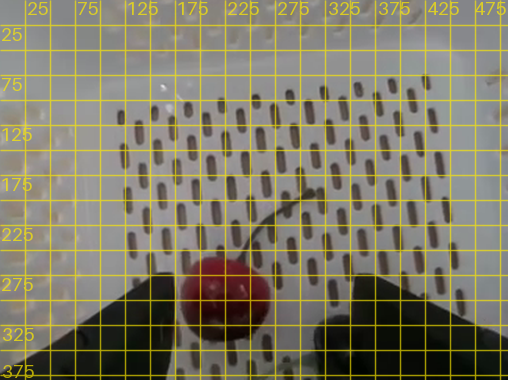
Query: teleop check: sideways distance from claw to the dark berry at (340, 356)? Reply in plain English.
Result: My estimate is 0.8 in to the right.
